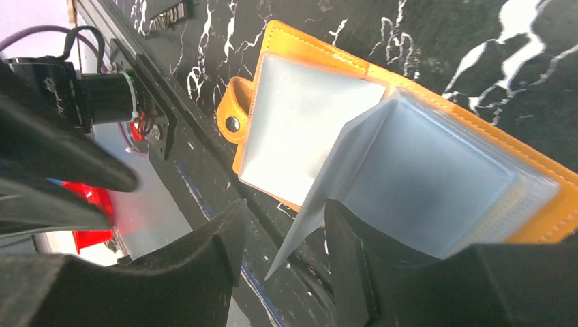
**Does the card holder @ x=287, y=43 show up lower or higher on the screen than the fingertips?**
Higher.

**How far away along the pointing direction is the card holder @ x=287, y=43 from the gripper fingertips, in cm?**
About 6.3cm.

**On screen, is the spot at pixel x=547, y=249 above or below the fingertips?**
Below.

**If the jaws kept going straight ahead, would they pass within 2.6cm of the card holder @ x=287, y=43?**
No.

